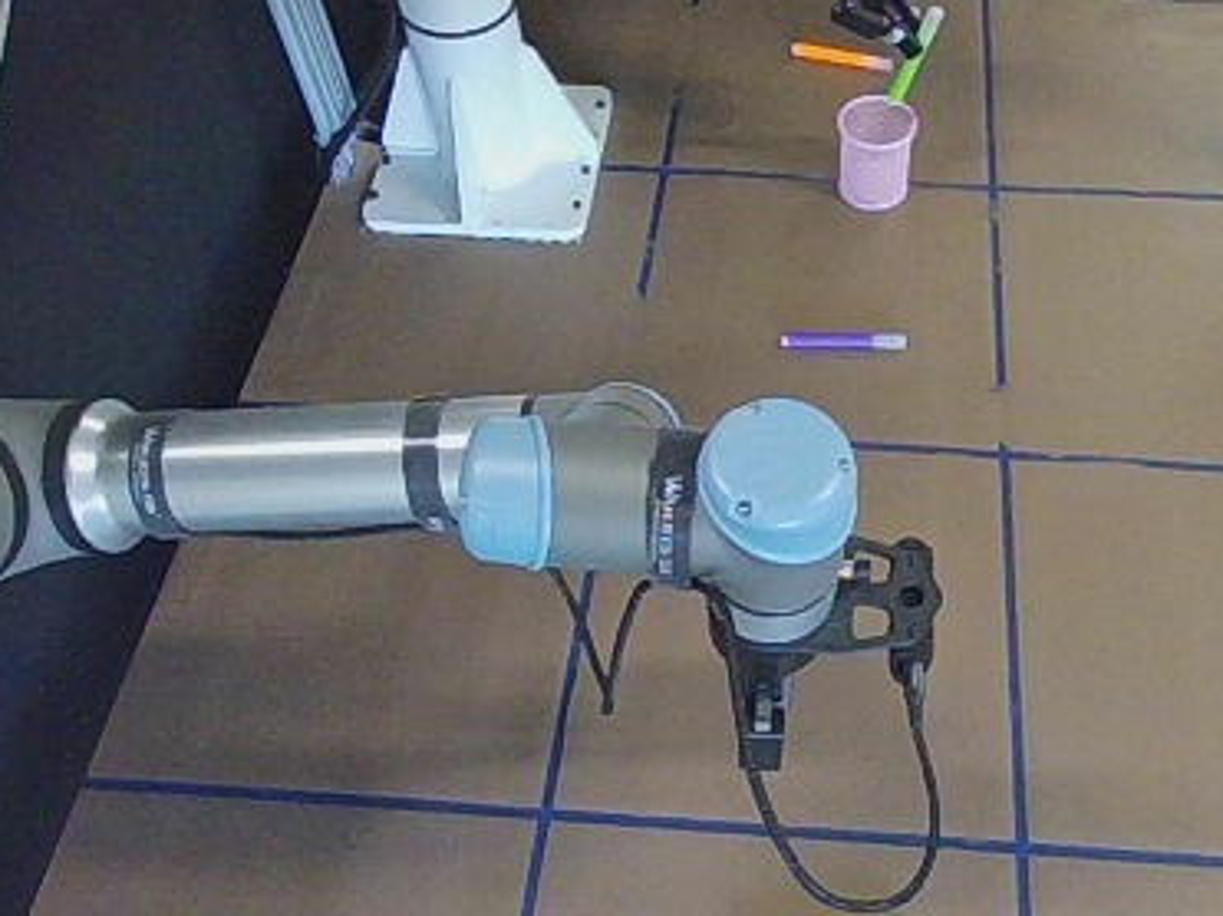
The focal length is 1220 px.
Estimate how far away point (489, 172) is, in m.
1.42
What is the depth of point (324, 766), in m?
1.05
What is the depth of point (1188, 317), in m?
1.35
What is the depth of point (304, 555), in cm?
116.5
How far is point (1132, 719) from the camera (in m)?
1.07
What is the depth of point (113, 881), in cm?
99.0
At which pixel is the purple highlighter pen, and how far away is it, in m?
(789, 341), 1.320 m
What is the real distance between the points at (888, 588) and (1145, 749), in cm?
46.3
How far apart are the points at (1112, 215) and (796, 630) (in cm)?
94.6
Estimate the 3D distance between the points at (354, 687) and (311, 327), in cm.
44.9
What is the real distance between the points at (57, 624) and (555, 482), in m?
0.83
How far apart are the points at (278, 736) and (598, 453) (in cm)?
63.2
